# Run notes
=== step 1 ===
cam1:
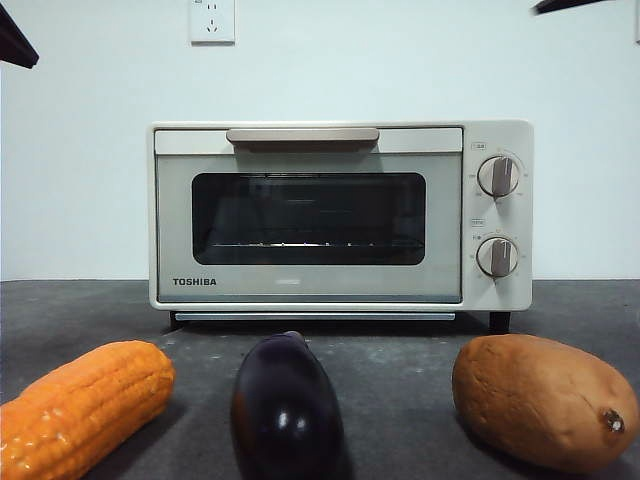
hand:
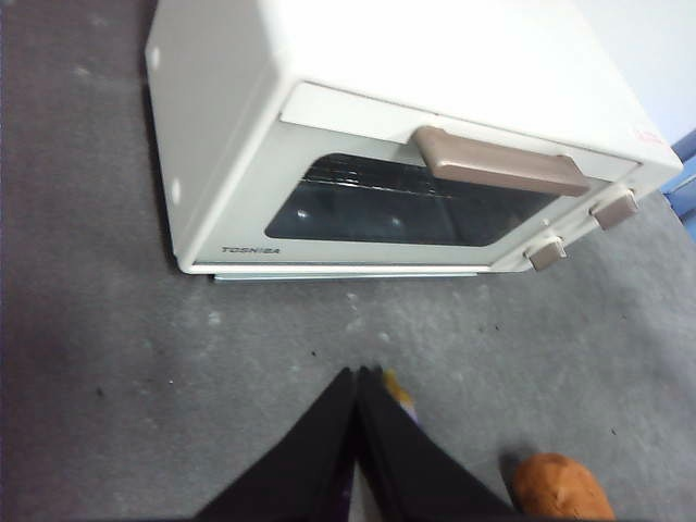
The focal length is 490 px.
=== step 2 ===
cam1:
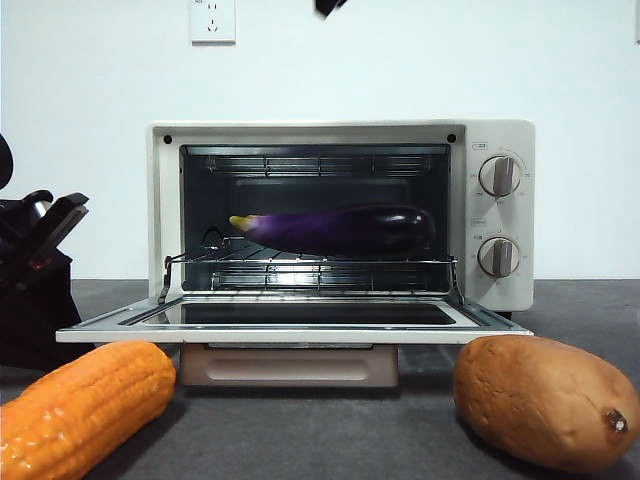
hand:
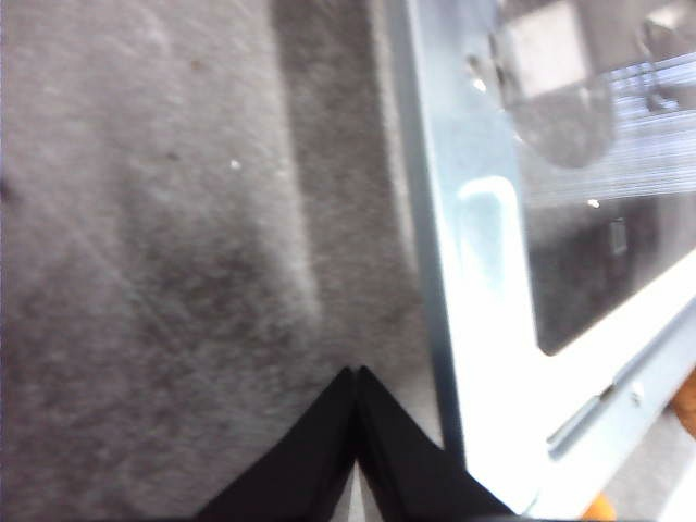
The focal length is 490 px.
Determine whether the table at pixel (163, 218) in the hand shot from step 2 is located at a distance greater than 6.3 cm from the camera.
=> Yes.
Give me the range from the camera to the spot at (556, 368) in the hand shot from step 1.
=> 52.2 cm.
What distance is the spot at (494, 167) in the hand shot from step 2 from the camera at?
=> 10.1 cm.
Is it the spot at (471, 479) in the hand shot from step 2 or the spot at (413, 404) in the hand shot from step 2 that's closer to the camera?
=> The spot at (471, 479) in the hand shot from step 2.
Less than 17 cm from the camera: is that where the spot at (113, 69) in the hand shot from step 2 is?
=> Yes.
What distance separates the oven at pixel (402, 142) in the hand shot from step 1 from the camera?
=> 26.6 cm.
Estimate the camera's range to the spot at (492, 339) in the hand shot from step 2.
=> 10.1 cm.
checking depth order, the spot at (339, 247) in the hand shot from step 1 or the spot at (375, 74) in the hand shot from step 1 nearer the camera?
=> The spot at (375, 74) in the hand shot from step 1.
